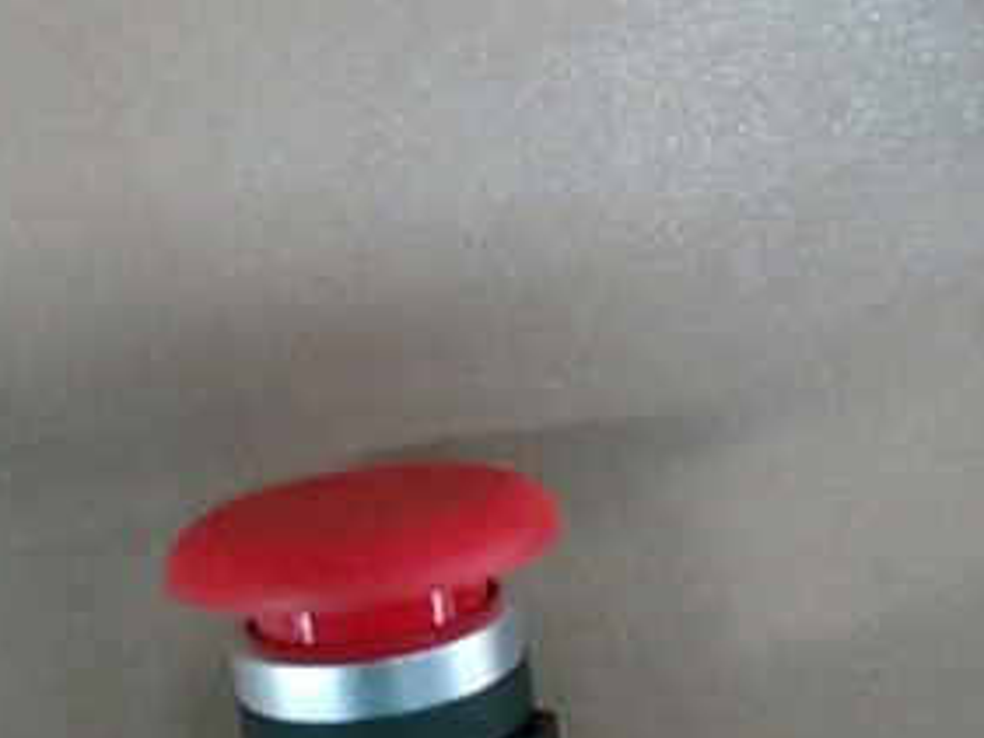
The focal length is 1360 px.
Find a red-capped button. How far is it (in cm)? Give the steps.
Position in the image: (348, 561)
Edges: (170, 585), (559, 530)
Span in pixels = √((559 - 170)² + (585 - 530)²) = 393 px
True span ≈ 3.9 cm
Distance = focal length × true span / span in pixels = 1360 × 3.9 / 393 = 13.5 cm
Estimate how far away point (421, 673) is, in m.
0.13
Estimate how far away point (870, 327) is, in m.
0.16
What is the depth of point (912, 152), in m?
0.15
